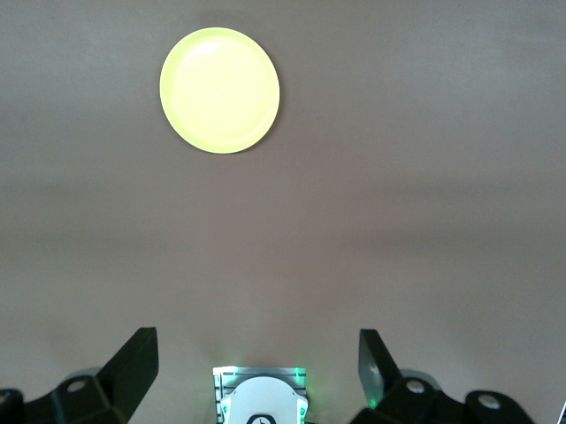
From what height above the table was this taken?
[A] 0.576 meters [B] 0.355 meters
[A]

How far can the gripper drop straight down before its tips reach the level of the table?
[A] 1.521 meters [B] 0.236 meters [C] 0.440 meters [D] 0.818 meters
[C]

